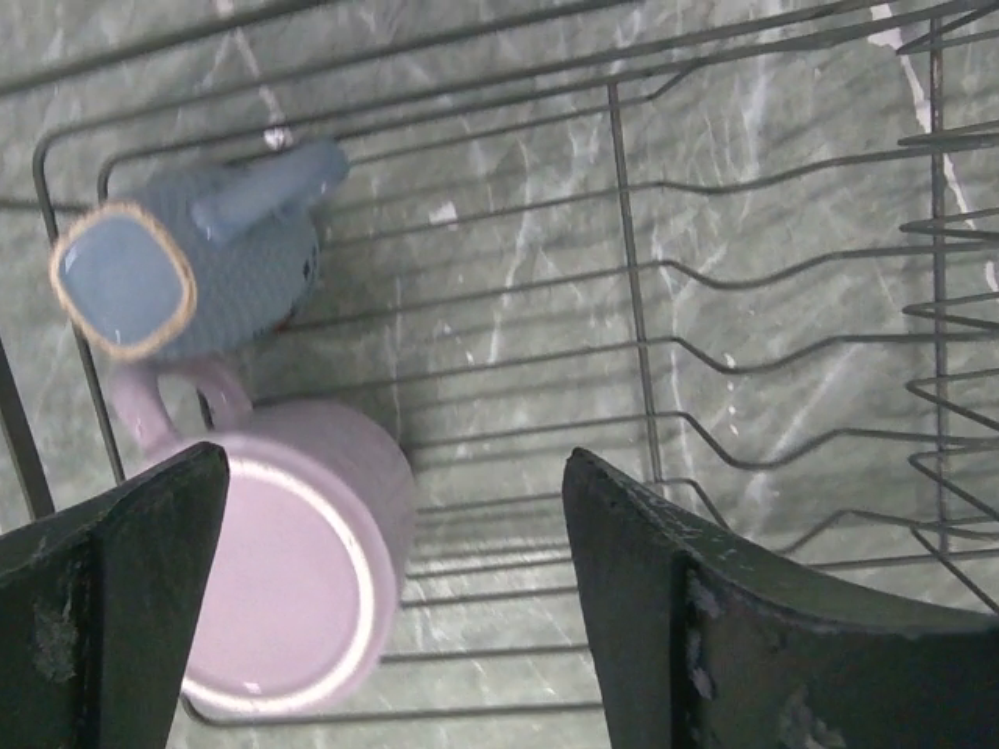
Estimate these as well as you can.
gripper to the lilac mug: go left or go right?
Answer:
Left
